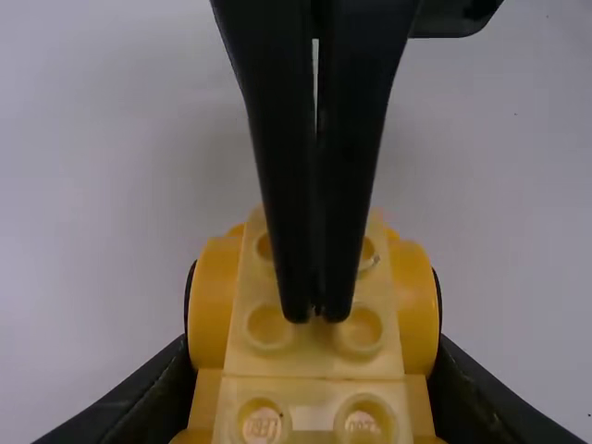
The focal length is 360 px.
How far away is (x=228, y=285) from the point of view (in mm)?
79

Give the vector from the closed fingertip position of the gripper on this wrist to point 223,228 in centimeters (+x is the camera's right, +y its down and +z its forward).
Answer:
(-3.0, -3.4, 3.6)

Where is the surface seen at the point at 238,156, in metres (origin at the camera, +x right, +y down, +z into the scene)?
(-0.028, -0.029, 0.152)

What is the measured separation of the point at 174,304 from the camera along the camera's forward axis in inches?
4.45

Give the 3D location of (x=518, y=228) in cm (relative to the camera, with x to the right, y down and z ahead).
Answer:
(7.9, 0.1, 13.2)

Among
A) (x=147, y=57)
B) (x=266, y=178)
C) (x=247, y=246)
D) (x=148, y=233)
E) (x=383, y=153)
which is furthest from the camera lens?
(x=147, y=57)

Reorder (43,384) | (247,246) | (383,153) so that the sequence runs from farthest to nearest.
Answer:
(383,153) → (43,384) → (247,246)

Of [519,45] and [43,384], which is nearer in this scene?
[43,384]

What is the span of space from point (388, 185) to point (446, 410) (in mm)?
89

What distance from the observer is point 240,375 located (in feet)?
0.199

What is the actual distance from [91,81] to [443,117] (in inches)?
6.98

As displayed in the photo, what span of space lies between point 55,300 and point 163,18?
7.49 inches

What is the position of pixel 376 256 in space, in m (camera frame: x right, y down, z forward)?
(0.015, 0.007, 0.077)

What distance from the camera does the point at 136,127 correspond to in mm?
163

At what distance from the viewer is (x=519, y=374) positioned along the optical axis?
102 mm

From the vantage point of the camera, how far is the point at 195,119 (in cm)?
16.6

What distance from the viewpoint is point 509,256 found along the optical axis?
0.125 m

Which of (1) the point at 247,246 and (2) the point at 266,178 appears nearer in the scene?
(2) the point at 266,178

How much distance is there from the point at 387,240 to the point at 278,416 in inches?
1.65

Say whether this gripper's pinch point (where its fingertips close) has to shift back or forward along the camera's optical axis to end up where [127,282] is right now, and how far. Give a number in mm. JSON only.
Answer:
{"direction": "forward", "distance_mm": 23}

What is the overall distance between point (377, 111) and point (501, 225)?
4.15 inches

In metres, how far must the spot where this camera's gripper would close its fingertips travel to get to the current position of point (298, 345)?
0.034

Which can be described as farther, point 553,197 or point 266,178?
point 553,197

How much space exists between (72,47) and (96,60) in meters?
0.022

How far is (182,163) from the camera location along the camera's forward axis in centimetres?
15.0

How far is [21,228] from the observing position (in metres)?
0.129

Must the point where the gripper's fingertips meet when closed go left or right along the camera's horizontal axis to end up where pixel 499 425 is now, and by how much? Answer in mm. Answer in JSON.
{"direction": "right", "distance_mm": 31}
